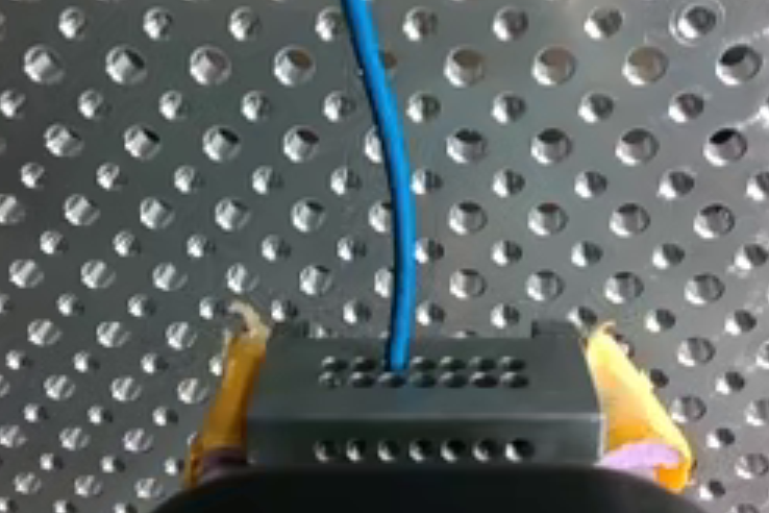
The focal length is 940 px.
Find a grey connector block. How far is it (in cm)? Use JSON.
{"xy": [489, 405], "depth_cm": 11.6}
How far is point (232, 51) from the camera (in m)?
0.22
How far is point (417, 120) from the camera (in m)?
0.22
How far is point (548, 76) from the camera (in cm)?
21.7
